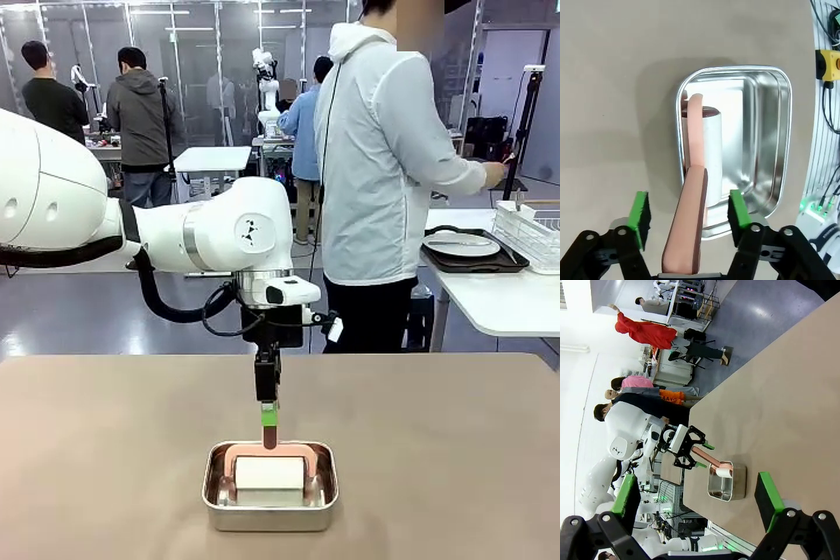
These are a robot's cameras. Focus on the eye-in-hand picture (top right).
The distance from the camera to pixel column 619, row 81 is 19.3 centimeters.
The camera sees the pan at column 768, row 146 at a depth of 25.2 centimeters.
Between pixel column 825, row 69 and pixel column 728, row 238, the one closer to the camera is pixel column 728, row 238.
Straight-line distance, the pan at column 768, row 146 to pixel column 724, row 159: 5.7 centimeters.
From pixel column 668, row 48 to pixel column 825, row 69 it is 43.4 centimeters.
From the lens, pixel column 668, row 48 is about 20.1 centimeters away.
